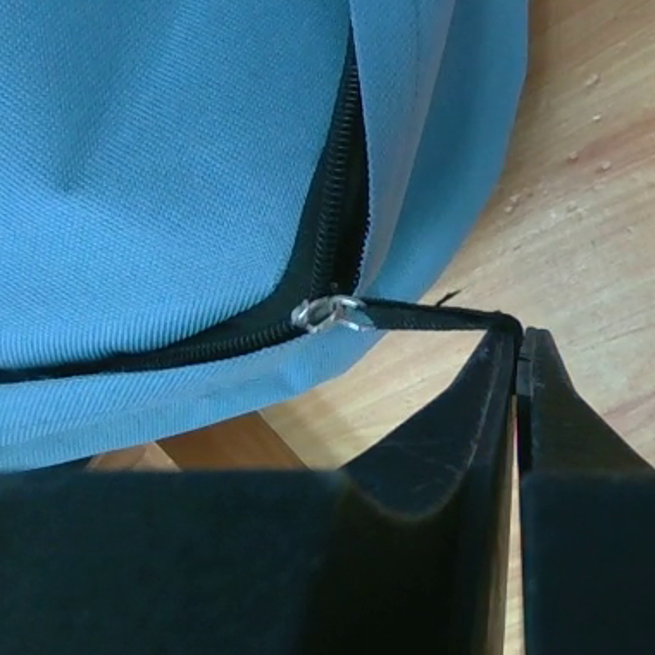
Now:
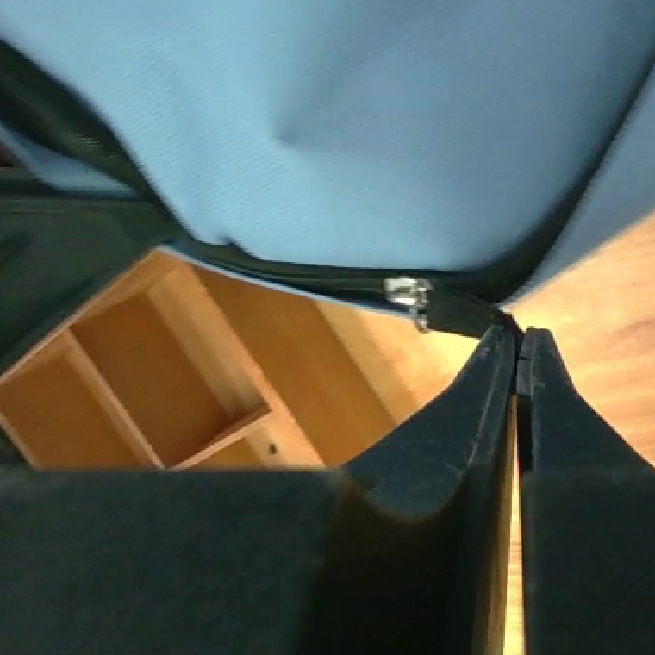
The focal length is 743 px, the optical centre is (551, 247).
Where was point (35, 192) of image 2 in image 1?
moved
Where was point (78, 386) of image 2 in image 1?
hidden
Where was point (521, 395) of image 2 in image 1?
on the gripper
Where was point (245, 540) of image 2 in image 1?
on the gripper
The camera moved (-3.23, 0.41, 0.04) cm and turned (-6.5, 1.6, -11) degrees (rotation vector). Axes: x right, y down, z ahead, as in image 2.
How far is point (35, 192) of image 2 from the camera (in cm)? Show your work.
In image 1: it moved, so can't triangulate
Depth by eye ≈ 20.2 cm
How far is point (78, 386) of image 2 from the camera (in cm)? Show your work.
In image 1: hidden, so can't triangulate
Depth by eye ≈ 38.5 cm
